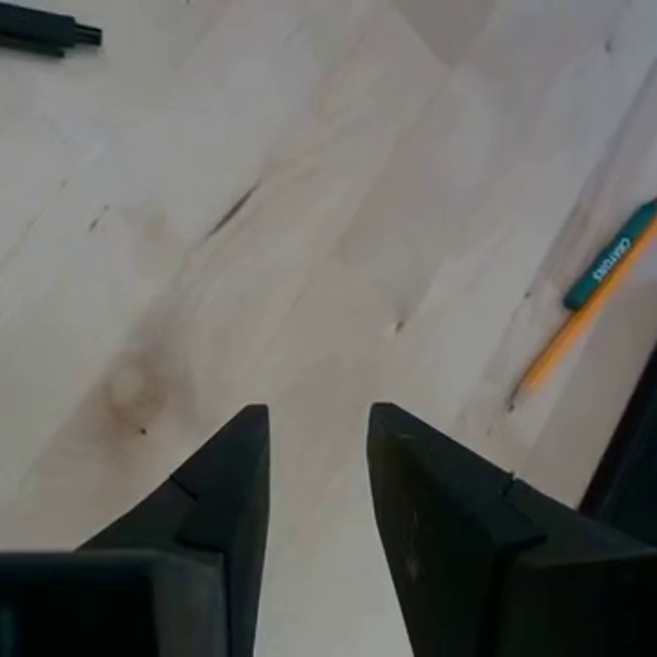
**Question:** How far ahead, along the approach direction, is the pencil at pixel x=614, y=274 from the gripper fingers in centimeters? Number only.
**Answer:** 19.8

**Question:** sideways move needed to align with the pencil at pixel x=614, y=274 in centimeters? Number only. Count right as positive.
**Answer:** 17.1

